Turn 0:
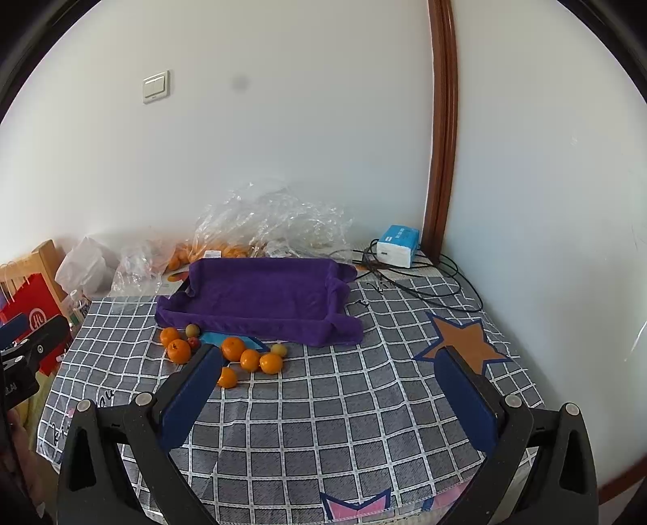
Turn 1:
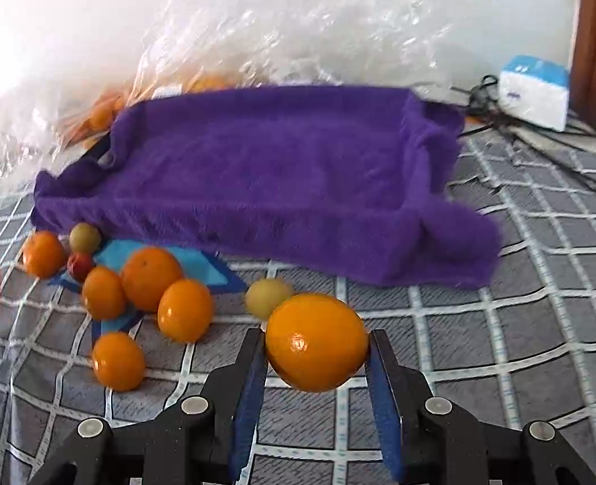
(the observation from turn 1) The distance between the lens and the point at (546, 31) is 14.6 inches.
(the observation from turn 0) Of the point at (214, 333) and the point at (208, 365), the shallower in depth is the point at (208, 365).
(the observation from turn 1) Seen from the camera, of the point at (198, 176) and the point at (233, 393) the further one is the point at (198, 176).
